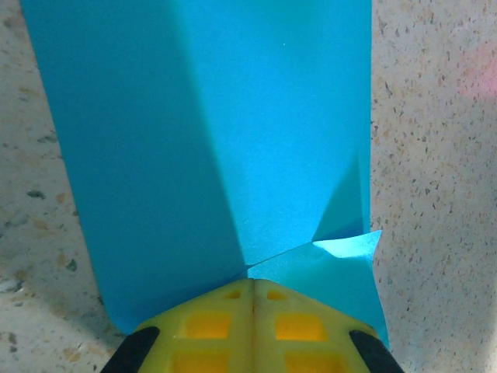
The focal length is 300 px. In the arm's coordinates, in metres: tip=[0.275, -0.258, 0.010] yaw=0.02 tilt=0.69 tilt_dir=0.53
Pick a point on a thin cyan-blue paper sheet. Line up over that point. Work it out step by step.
Thin cyan-blue paper sheet: pixel (211, 118)
Spot straight below the gripper: (249, 294)
Offset right in the image ≈ -0.012 m
Offset up in the image ≈ 0.053 m
Image right, in the arm's axes = (cos(yaw), sin(yaw)) = (cos(0.02), sin(0.02)) = (1.000, 0.020)
Image up, in the arm's axes = (-sin(yaw), cos(yaw)) = (-0.020, 1.000)
Move = offset right * image right + offset up * image up = -0.012 * (1.000, 0.020) + 0.053 * (-0.020, 1.000) = (-0.013, 0.053) m
Goal = tip + move = (0.275, -0.258) + (-0.013, 0.053) = (0.262, -0.205) m
Distance to move = sqrt((-0.013)^2 + 0.053^2) = 0.055 m
Already lined up (within 0.02 m)? 0.055 >= 0.02, so no
